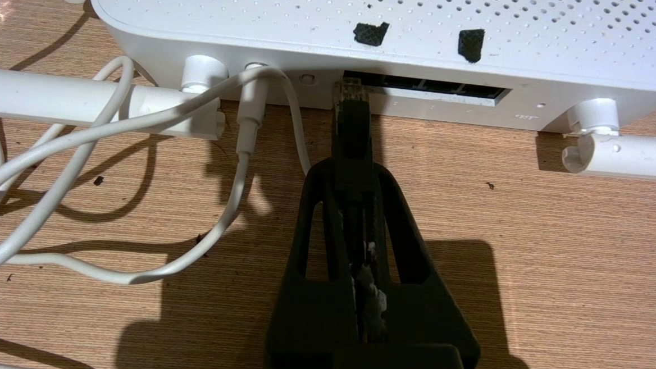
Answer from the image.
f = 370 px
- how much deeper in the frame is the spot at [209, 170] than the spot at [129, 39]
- 24 mm.
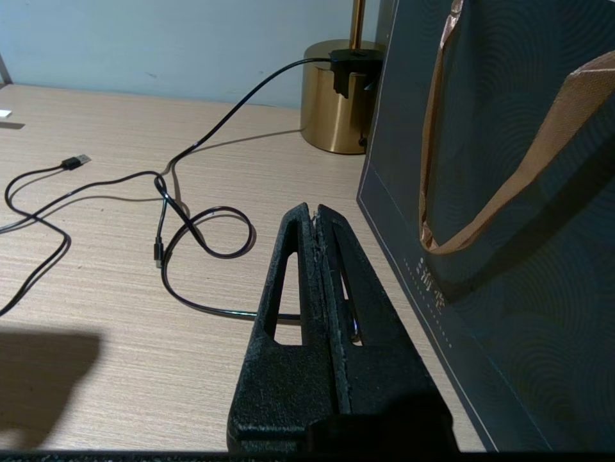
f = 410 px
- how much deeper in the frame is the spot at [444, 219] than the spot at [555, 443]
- 75 mm.
